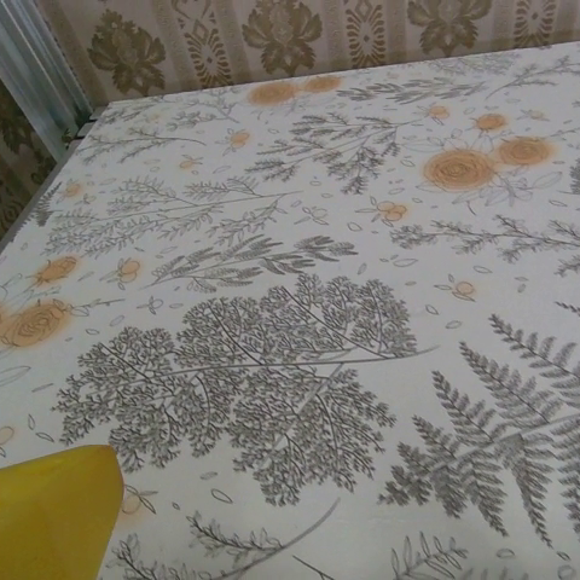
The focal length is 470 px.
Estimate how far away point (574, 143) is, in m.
0.28
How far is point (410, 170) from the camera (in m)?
0.28
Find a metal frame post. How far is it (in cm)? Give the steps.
Location: (18, 61)
Opposite edges: (3, 82), (57, 45)
Size in the image = sqrt((57 - 3)^2 + (82 - 45)^2) = 65 px
Actual size ≈ 5.5 cm
Depth = focal length * actual size / size in the image = 470 * 5.5 / 65 = 39.8 cm
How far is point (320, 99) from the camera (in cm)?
35.7
